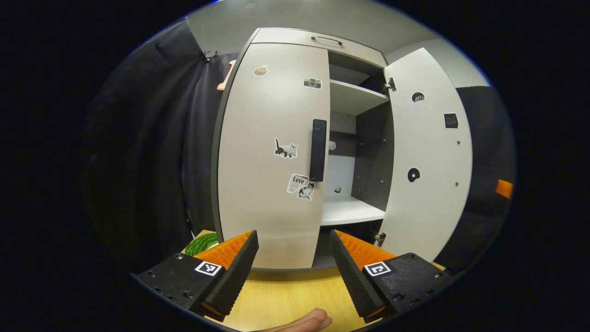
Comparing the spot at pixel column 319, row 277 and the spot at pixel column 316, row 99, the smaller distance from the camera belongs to the spot at pixel column 316, row 99.
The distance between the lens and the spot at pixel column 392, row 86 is 12.9 inches.
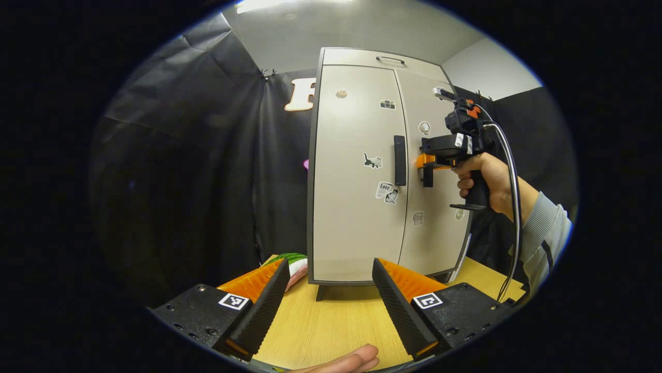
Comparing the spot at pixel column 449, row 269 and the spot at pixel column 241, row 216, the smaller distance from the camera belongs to the spot at pixel column 449, row 269.
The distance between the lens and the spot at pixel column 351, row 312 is 15.6 inches.
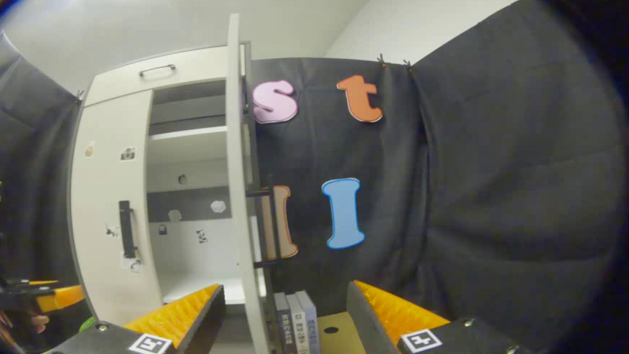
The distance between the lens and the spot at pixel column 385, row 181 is 38.7 inches.
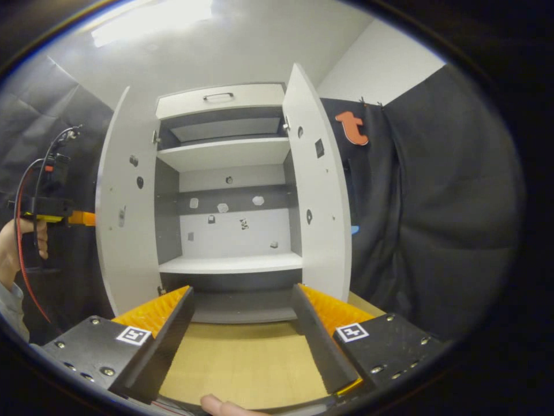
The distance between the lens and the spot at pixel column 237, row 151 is 26.1 inches.
